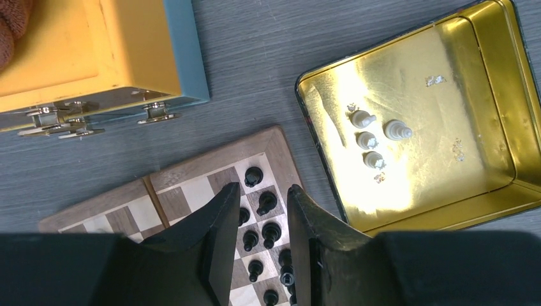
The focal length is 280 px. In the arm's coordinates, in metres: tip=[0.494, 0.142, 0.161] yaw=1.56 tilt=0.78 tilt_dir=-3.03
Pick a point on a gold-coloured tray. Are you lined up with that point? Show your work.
Gold-coloured tray: at (444, 79)
Going straight down, the gripper lands at: (277, 163)
Offset right in the picture ≈ 0.156 m
Offset up in the picture ≈ 0.081 m
Picture right, in the arm's axes = (cos(yaw), sin(yaw)) = (cos(1.56), sin(1.56)) = (0.011, 1.000)
Picture up, in the arm's axes = (-sin(yaw), cos(yaw)) = (-1.000, 0.011)
Move = offset right * picture right + offset up * picture up = 0.156 * (0.011, 1.000) + 0.081 * (-1.000, 0.011) = (-0.079, 0.157) m
Target = tip + move = (0.494, 0.142) + (-0.079, 0.157) = (0.415, 0.299) m
Length of the move = sqrt((-0.079)^2 + 0.157^2) = 0.176 m
Lined up (within 0.02 m)? 0.176 >= 0.02, so no
